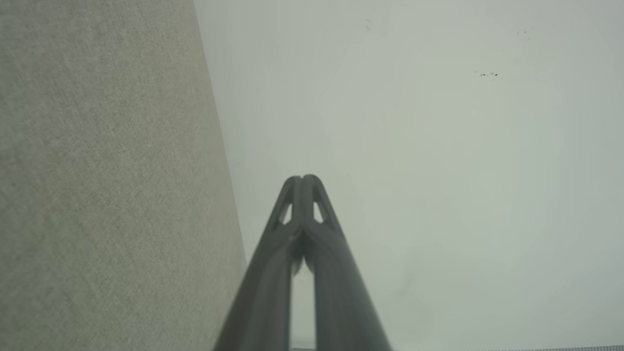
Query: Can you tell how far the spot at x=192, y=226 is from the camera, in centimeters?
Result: Approximately 31.2 cm.
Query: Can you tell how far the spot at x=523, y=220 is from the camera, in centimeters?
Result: Approximately 80.5 cm.
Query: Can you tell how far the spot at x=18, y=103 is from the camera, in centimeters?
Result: Approximately 13.1 cm.
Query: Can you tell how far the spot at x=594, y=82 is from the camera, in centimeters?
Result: Approximately 57.7 cm.
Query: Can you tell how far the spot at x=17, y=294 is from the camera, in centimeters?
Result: Approximately 13.5 cm.
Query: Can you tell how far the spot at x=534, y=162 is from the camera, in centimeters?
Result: Approximately 69.6 cm.
